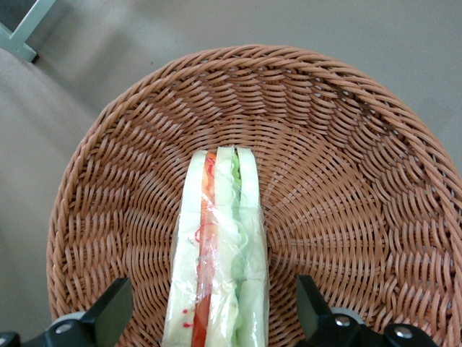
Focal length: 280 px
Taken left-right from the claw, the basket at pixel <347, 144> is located 101 millimetres right.
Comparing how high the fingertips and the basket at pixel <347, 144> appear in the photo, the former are lower.
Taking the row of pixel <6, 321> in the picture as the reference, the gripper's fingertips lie above it.
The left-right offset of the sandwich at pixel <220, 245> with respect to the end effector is 5 millimetres right.
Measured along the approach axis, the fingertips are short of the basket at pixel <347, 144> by 64 millimetres.
